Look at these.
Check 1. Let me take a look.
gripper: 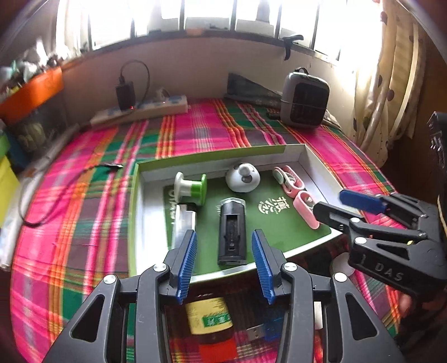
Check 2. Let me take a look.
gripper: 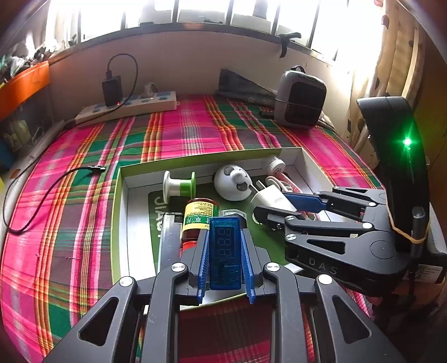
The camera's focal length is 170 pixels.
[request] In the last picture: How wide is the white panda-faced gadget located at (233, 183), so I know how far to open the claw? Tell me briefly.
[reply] Just about 1.7 inches.
